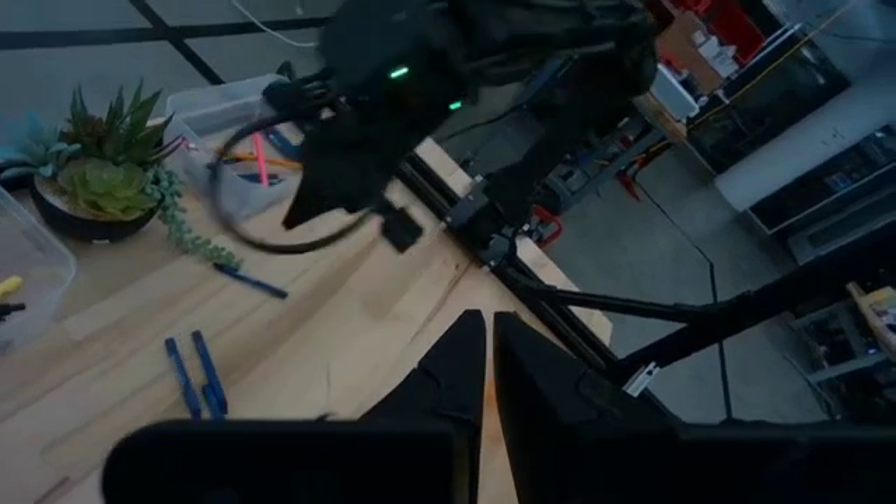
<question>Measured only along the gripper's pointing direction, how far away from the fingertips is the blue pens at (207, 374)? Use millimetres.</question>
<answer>272</answer>
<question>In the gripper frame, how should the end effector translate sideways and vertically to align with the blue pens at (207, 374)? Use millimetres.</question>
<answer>left by 246 and down by 200</answer>
